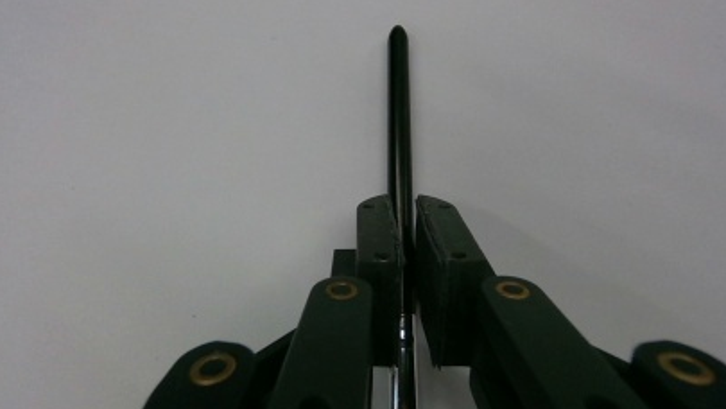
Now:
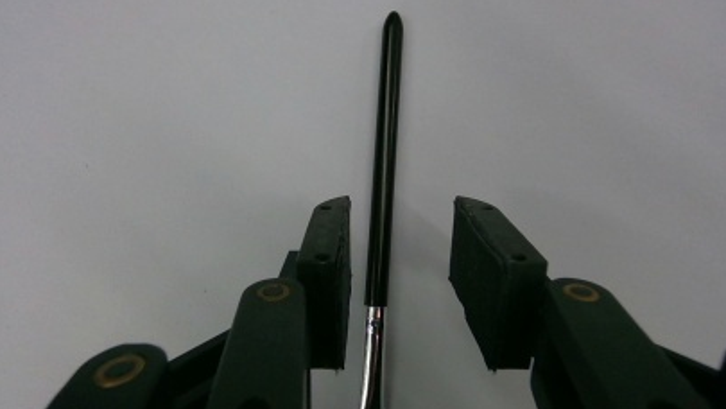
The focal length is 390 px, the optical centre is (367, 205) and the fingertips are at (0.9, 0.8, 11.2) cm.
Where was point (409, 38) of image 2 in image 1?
[415, 50]
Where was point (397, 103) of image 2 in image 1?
[407, 107]
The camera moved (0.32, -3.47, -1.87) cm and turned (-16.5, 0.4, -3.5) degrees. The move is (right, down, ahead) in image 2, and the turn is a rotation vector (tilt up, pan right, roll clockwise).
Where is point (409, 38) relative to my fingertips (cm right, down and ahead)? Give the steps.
Same point in image 1: (415, 50)
Lens distortion: small
Without the rotation = (415, 50) rotated by (16.5, -0.4, 3.5) degrees = (436, -97)
Parallax in y = -97 − 38 = -135 px
Pixels from centre = -97 − 205 = -302 px
Depth = (focal length × move down − pixels from centre × move ahead) / parallax = (390 × (-3.47) − (-302) × (-1.87)) / (-135) = (-1353.3 − 564.74) / (-135) = -1918.04 / (-135) = 14.2 cm
Right of the camera = (x − centre x) × depth / focal length = (409 − 367) × 14.2 / 390 = 1.5 cm
Down from the camera = (y − centre y) × depth / focal length = (38 − 205) × 14.2 / 390 = -6.1 cm
From the fingertips = (right, down, depth) − fingertips = (1.5, -6.1, 14.2) − (0.9, 0.8, 11.2) = (0.6, -6.9, 3.0) cm
Is that point where the fingertips would close? no
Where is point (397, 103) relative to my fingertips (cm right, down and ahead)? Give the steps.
Same point in image 1: (407, 107)
Lens distortion: small
Without the rotation = (407, 107) rotated by (16.5, -0.4, 3.5) degrees = (419, -22)
Parallax in y = -22 − 103 = -125 px
Pixels from centre = -22 − 205 = -227 px
Depth = (focal length × move down − pixels from centre × move ahead) / parallax = (390 × (-3.47) − (-227) × (-1.87)) / (-125) = (-1353.3 − 424.49) / (-125) = -1777.79 / (-125) = 14.2 cm
Right of the camera = (x − centre x) × depth / focal length = (397 − 367) × 14.2 / 390 = 1.1 cm
Down from the camera = (y − centre y) × depth / focal length = (103 − 205) × 14.2 / 390 = -3.7 cm
From the fingertips = (right, down, depth) − fingertips = (1.1, -3.7, 14.2) − (0.9, 0.8, 11.2) = (0.2, -4.5, 3.0) cm
Is that point where the fingertips would close? no
